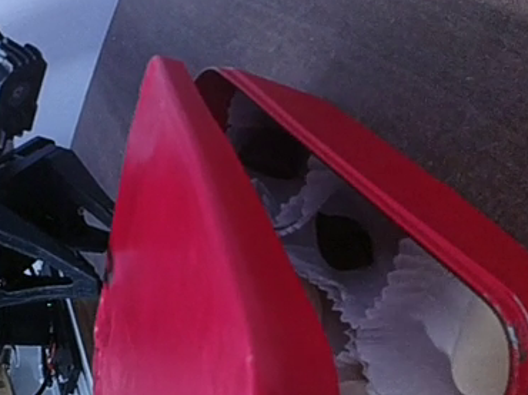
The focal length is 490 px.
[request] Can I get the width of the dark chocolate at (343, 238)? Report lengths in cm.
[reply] 2.2 centimetres
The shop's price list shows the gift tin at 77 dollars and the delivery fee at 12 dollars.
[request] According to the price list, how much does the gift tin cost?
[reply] 77 dollars
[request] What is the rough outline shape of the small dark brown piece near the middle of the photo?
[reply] Rounded oval
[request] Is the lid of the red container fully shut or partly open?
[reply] Partly open
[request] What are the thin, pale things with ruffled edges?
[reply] They are paper candy cups.
